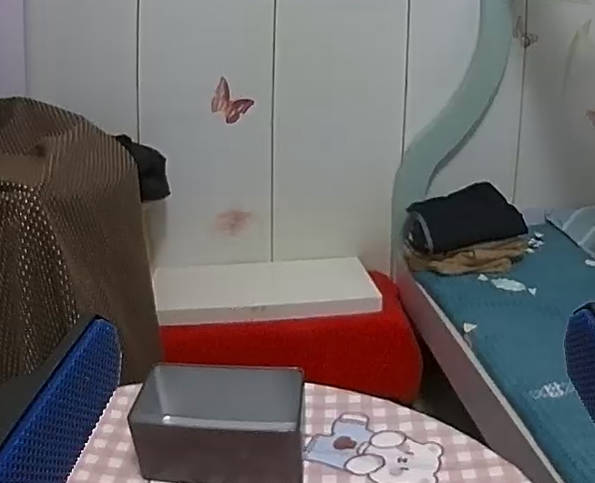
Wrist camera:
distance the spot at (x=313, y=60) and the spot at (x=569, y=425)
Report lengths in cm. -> About 118.4 centimetres
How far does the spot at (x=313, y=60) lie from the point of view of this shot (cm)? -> About 157.4 centimetres
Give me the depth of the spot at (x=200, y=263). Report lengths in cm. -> About 174.6 centimetres
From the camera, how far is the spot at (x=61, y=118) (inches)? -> About 49.8 inches
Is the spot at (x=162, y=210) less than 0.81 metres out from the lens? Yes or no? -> No
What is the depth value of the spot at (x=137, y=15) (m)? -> About 1.478 metres
